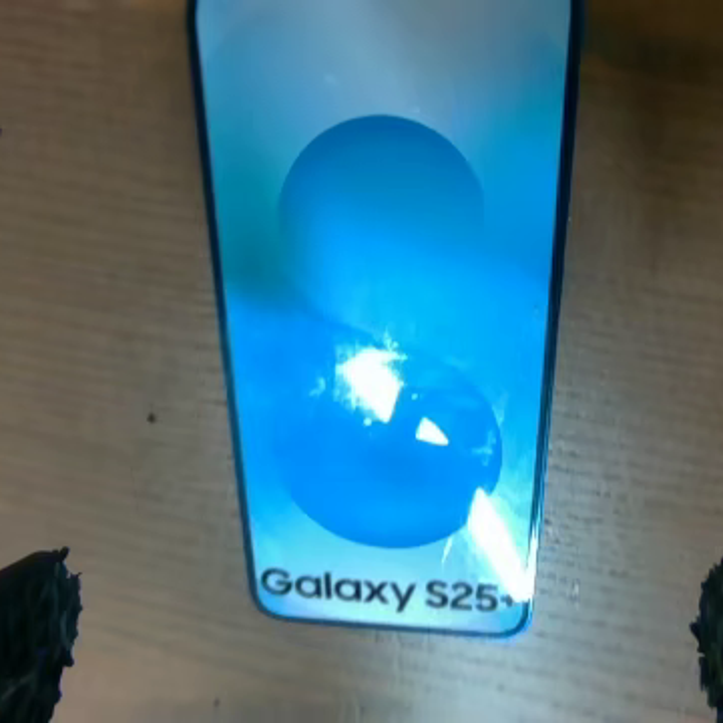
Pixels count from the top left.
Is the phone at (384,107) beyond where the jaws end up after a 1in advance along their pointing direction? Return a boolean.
True
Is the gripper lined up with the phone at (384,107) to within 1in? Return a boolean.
False
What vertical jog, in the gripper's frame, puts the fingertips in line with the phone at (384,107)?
Up by 2.4in
